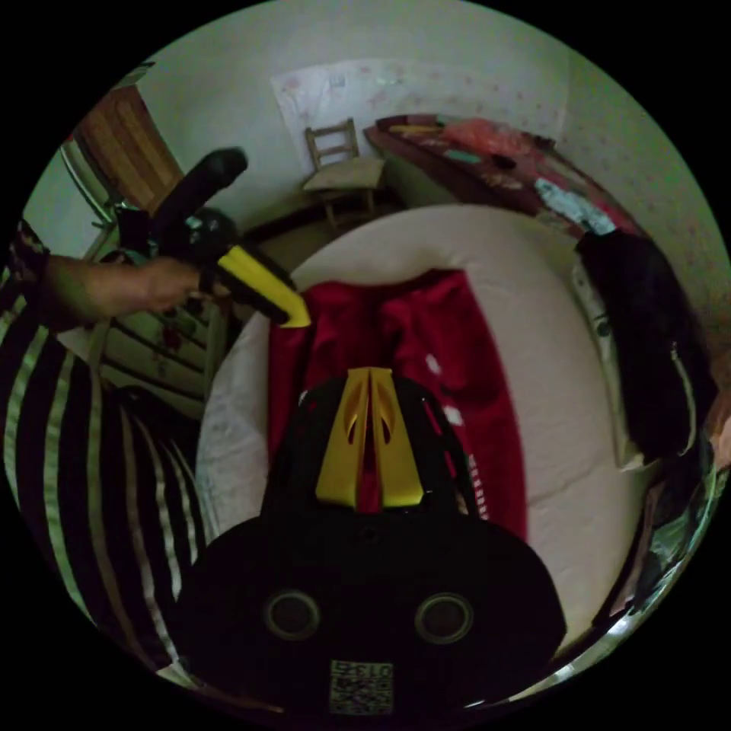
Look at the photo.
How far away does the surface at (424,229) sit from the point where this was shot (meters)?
The camera is 0.355 meters from the surface at (424,229).
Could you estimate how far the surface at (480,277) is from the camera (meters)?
0.304 meters, roughly.
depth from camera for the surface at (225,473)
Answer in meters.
That's 0.236 meters.
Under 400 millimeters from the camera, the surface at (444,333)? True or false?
true
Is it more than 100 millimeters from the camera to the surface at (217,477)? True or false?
true
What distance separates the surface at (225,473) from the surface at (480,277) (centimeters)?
That's roughly 48.3 centimeters.
